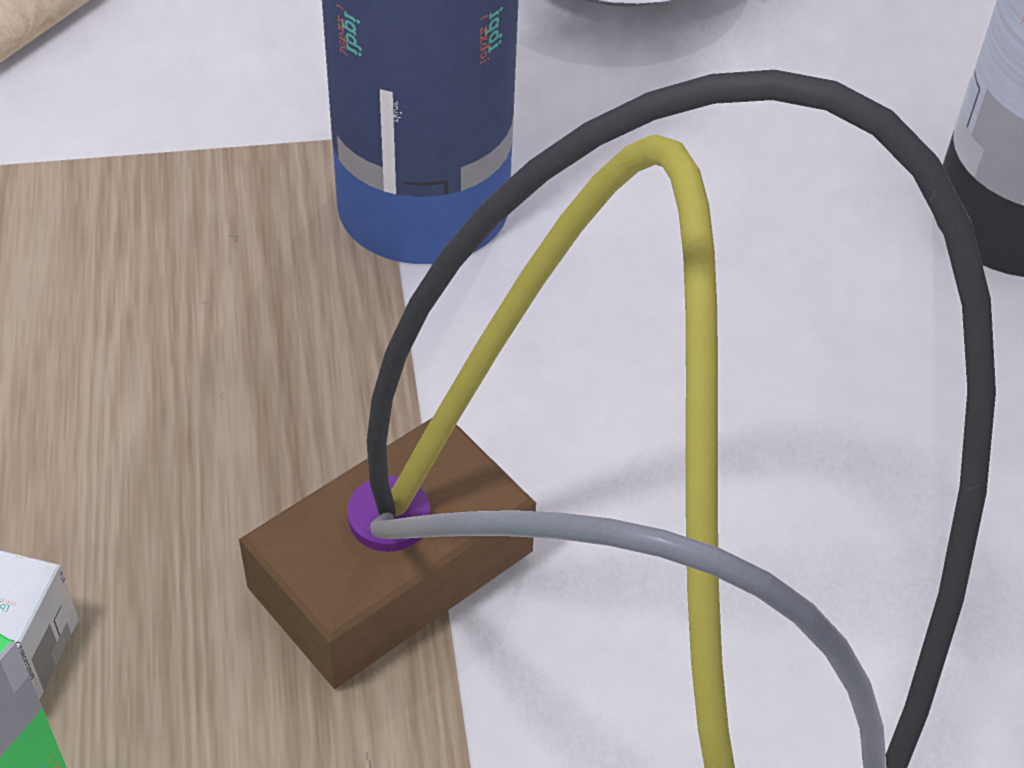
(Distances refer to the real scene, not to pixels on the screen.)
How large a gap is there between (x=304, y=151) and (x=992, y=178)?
0.299m

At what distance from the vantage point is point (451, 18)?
0.593 metres

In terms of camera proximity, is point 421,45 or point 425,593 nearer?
point 425,593

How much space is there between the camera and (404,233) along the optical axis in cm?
67.8

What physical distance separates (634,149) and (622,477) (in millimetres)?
211

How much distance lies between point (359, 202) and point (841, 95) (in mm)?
371

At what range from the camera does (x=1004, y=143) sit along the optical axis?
65.6cm

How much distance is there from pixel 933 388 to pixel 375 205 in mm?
240

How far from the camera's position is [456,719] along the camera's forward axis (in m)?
0.558

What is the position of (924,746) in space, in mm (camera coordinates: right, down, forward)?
(142, 125, 558)

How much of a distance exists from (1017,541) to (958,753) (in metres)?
0.095

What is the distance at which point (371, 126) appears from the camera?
0.637 metres

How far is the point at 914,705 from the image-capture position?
0.407 metres

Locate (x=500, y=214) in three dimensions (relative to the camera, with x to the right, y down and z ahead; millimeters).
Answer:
(-3, -40, 385)

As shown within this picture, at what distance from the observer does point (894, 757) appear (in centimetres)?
41.8

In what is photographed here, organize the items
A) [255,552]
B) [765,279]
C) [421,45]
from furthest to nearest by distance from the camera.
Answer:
[765,279], [421,45], [255,552]

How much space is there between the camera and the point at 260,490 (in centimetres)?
61.6

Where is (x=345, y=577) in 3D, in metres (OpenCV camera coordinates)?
(-0.056, 0.066, 0.551)

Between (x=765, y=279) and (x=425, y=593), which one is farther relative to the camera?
(x=765, y=279)

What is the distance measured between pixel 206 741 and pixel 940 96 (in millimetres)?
458

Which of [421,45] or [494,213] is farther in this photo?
[421,45]

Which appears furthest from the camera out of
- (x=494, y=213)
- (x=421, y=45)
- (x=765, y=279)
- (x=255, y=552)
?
(x=765, y=279)

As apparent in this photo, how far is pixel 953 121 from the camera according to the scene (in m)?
0.761
